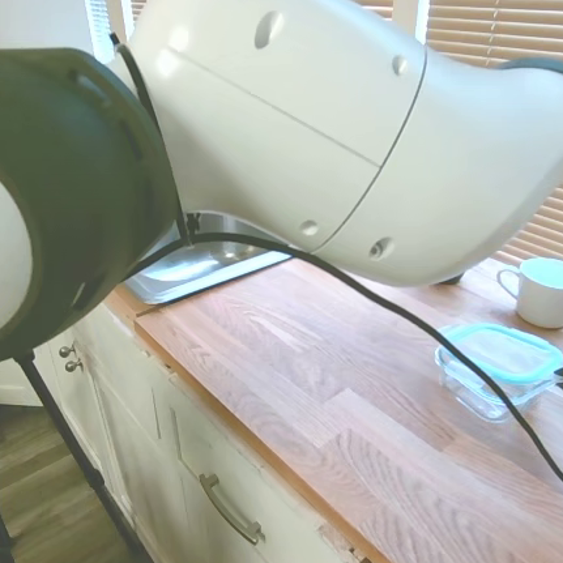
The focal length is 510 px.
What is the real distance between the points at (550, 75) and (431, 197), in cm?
10.7
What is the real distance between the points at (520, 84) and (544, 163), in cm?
3.9
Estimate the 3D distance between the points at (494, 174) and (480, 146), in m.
0.01
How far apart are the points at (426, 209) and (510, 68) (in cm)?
11.4
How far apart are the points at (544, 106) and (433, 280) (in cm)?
8.9
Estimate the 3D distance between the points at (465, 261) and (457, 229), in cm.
1.7
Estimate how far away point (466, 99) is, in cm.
19.1
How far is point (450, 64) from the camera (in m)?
0.20
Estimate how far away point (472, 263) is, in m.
0.21
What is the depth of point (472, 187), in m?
0.19
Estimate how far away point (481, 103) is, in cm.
19.5
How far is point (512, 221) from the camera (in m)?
0.20
